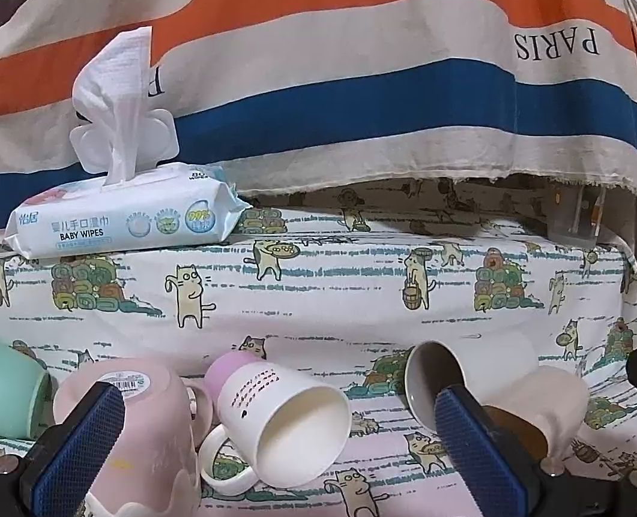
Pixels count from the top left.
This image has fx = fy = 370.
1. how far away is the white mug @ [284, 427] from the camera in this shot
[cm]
27 centimetres
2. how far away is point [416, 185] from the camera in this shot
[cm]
49 centimetres
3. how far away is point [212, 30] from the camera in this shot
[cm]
31 centimetres
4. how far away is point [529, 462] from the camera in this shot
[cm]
7 centimetres
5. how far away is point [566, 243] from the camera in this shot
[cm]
38 centimetres
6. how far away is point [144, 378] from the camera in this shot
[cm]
19 centimetres
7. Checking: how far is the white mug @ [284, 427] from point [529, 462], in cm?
24 centimetres
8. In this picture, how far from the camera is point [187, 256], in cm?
29 centimetres
